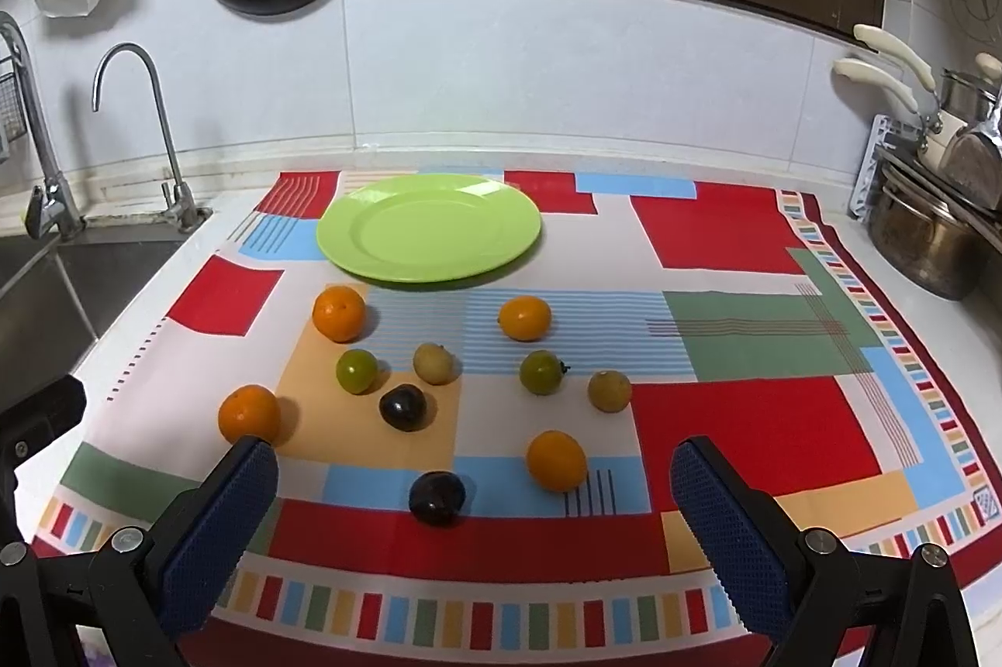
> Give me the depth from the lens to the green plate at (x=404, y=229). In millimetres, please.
Around 476 millimetres.
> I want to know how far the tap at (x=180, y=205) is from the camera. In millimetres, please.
I'd estimate 511 millimetres.
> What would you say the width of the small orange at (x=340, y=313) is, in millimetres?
It measures about 38 millimetres.
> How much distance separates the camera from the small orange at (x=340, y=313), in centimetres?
The depth is 32.9 centimetres.
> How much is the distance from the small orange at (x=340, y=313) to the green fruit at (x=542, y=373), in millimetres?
Somewhere around 146 millimetres.
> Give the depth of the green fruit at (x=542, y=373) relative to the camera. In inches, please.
The depth is 11.6 inches.
